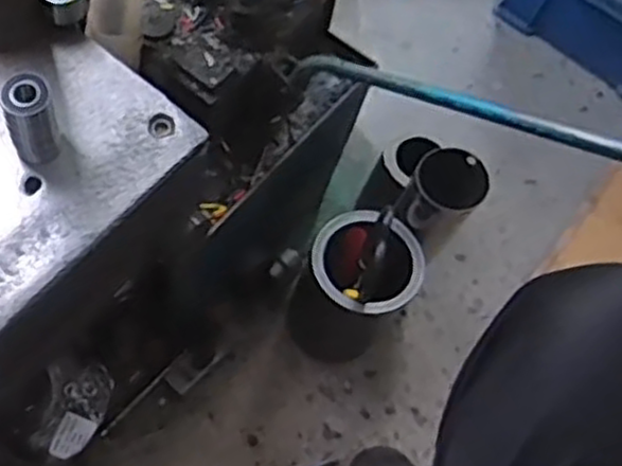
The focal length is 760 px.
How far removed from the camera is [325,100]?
2.759 feet

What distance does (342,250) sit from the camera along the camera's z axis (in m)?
0.885

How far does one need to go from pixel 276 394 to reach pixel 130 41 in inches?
18.97

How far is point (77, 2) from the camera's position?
586 mm

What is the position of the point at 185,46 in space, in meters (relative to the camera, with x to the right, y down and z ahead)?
(-0.115, -0.166, 0.703)

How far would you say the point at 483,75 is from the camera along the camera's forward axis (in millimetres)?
1300

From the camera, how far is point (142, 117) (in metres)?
0.561

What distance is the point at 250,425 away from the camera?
923 mm

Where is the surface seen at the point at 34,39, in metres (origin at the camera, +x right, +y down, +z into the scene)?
(-0.210, -0.148, 0.571)

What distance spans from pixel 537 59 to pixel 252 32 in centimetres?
69.7

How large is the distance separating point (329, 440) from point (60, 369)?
34.9cm

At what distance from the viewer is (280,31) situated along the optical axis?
73.6cm

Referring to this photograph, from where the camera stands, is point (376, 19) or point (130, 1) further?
point (376, 19)

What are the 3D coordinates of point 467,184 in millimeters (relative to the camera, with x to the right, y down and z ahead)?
(153, -45, 847)

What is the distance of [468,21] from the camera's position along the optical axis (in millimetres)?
1294

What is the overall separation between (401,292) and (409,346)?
0.662 feet

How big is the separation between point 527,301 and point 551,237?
2.024 ft

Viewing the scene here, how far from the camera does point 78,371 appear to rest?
0.789 meters
